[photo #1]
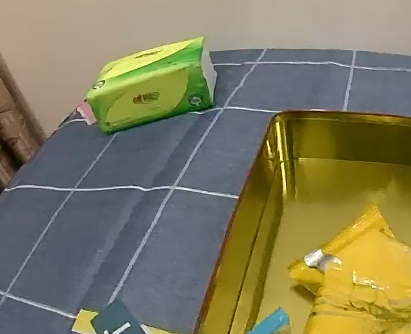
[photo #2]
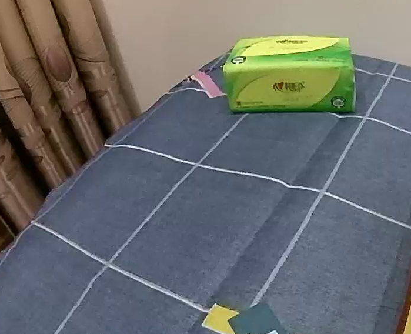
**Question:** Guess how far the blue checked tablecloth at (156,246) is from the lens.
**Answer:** about 27.3 cm

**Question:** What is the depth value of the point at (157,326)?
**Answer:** about 21.6 cm

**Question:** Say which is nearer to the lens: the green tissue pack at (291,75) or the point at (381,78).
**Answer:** the green tissue pack at (291,75)

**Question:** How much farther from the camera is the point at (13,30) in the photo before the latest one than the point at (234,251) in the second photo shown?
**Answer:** 42.6 cm

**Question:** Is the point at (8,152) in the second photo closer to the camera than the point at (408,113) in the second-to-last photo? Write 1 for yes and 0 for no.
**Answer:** 0

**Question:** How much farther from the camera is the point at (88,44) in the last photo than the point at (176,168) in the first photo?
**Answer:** 43.1 cm

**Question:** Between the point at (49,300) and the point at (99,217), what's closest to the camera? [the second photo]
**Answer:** the point at (49,300)

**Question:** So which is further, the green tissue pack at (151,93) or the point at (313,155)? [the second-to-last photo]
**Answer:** the green tissue pack at (151,93)

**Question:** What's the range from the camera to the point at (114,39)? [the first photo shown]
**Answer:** about 61.0 cm

